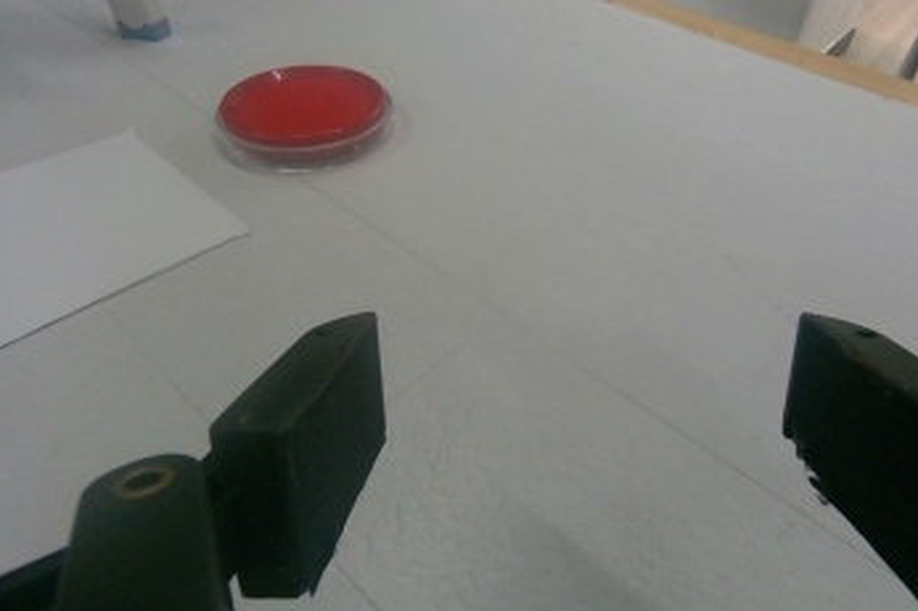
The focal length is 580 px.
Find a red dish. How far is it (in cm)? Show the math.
Location: (302, 112)
Opposite edges: (218, 115), (387, 115)
Span in pixels = 387 - 218 = 169 px
Physical span ≈ 7.5 cm
Depth = focal length · physical span / span in pixels = 580 · 7.5 / 169 = 25.7 cm
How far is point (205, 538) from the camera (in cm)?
5.3
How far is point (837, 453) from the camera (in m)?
0.086
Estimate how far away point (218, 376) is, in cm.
17.8
